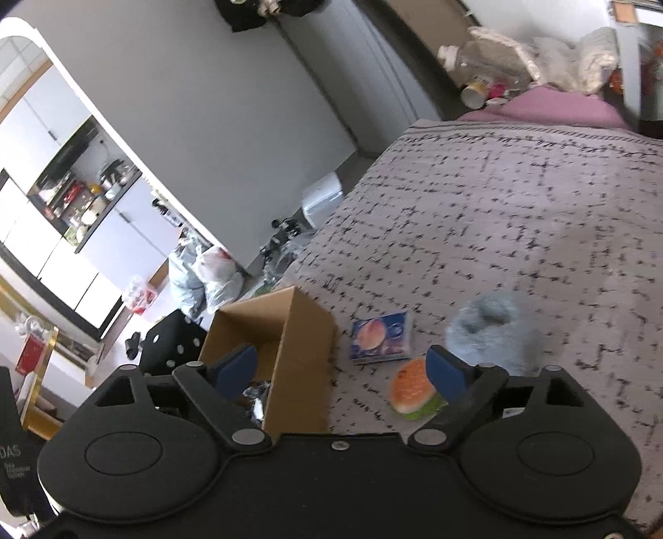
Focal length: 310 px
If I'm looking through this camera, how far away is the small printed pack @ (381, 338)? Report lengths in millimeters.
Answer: ~330 millimetres
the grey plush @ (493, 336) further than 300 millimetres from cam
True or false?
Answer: false
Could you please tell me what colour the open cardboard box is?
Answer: The cardboard box is brown.
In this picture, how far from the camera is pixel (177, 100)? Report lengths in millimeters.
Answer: ~1020 millimetres
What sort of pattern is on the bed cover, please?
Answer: The bed cover has rows of dark, handwriting-like marks on a pale background.
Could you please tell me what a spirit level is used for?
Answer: A spirit level is used to check whether a surface is perfectly horizontal or vertical.
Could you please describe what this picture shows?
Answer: A black gripper is held over a bed with a few small items and an open cardboard box on or beside it, while a kitchen area is visible through an arched opening.
